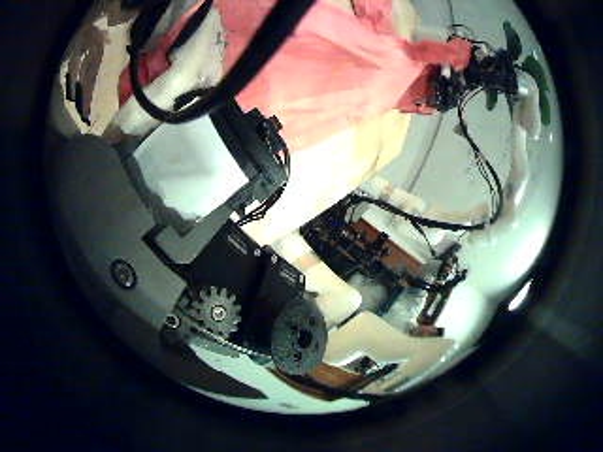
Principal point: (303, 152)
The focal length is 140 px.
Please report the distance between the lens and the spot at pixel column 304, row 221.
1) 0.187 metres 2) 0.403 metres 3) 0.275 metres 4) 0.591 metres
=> 2) 0.403 metres
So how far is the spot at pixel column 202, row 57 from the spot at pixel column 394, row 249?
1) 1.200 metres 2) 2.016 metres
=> 2) 2.016 metres
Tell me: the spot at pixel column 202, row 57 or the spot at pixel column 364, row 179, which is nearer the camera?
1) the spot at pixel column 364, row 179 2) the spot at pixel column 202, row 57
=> 2) the spot at pixel column 202, row 57
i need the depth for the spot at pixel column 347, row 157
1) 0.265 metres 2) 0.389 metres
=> 2) 0.389 metres
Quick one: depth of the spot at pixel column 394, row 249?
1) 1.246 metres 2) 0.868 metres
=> 1) 1.246 metres
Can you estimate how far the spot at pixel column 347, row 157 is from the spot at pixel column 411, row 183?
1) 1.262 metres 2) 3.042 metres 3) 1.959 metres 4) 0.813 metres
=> 1) 1.262 metres
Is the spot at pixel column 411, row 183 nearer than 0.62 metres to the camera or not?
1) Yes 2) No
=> 2) No
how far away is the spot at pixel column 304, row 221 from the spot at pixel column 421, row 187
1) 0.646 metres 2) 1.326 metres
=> 2) 1.326 metres
